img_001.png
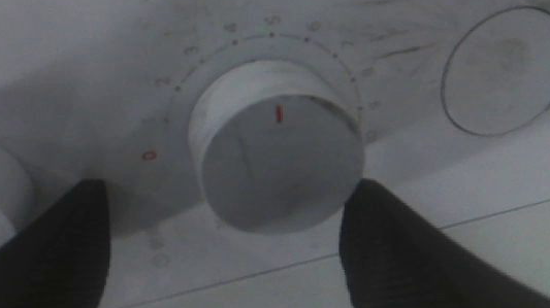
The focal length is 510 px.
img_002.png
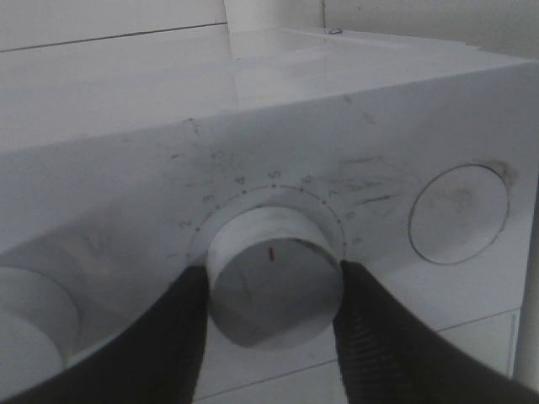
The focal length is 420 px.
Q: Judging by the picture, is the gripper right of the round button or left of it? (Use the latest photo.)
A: left
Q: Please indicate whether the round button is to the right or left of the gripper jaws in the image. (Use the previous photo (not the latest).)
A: right
